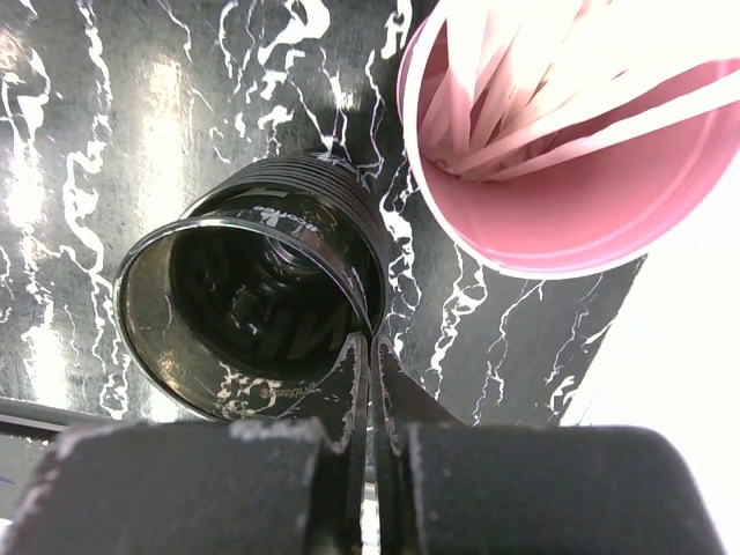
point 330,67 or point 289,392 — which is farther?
point 330,67

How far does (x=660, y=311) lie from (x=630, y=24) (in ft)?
0.88

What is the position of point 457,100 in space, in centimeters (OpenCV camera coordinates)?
(3.0, -6.6, 16.3)

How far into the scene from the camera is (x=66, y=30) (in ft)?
0.87

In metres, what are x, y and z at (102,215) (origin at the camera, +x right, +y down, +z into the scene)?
(-0.192, -0.047, 0.316)

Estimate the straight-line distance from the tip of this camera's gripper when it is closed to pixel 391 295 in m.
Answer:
0.19

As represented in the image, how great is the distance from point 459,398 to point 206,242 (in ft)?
0.87

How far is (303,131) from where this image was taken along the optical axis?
11.31 inches

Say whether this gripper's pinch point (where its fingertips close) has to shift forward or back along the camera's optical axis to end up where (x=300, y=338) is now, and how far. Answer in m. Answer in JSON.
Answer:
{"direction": "forward", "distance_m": 0.054}

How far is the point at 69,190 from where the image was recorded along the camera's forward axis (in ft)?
1.01

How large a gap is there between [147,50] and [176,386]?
0.707 ft

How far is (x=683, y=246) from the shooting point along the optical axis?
31.2 centimetres

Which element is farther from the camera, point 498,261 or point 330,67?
point 330,67

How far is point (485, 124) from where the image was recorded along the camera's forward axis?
0.700ft

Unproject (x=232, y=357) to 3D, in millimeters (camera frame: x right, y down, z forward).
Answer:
(-58, 31, 186)

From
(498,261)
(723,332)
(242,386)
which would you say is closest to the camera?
(498,261)

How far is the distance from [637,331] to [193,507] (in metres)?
0.38

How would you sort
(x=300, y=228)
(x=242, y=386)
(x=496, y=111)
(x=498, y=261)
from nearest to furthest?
(x=300, y=228) → (x=498, y=261) → (x=242, y=386) → (x=496, y=111)

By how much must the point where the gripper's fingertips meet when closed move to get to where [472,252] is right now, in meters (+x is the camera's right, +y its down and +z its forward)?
(0.035, -0.029, 0.004)

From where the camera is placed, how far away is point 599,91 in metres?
0.15

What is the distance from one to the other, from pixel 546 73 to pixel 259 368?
16.0cm

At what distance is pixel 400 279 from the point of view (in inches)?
13.00

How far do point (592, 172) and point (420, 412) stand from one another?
0.541 ft

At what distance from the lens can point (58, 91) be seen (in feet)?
0.92

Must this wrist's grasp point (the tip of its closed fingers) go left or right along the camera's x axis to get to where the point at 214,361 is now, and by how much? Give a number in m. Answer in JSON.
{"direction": "left", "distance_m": 0.062}

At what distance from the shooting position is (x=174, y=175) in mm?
302

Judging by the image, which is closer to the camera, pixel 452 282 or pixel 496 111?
pixel 496 111
